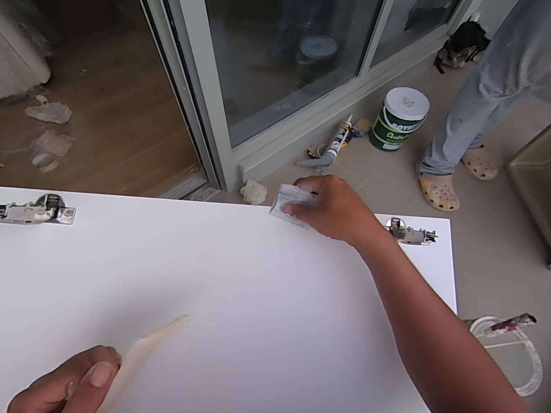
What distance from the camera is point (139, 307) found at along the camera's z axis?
433 millimetres

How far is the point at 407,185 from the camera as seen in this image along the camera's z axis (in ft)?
3.556

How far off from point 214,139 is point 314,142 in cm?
54.5

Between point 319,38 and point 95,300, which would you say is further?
point 319,38

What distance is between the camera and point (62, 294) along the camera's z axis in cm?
37.6

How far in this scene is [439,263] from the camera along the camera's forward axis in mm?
425

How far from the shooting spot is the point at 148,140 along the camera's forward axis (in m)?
1.109

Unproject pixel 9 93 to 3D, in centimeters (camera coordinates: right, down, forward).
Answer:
(-116.5, -49.6, 109.9)

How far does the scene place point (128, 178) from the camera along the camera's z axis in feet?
3.396

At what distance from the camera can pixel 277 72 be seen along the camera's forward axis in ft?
4.362

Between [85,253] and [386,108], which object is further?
[386,108]

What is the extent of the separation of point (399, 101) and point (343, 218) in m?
0.942

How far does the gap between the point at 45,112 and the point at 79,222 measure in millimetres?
1130

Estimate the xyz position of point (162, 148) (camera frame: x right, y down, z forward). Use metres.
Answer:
(-0.491, -0.254, 1.091)

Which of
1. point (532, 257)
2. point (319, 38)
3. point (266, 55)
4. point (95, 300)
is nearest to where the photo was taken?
point (95, 300)

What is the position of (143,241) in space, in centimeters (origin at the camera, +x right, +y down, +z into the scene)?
(-23.0, 6.1, 43.8)

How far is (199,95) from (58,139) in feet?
2.642

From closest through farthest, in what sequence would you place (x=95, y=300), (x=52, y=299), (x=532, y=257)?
(x=52, y=299) → (x=95, y=300) → (x=532, y=257)

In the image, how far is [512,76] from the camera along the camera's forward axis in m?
0.717

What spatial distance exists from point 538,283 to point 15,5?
2.156m

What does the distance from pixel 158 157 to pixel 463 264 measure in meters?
1.361

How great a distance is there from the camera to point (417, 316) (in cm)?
28.5
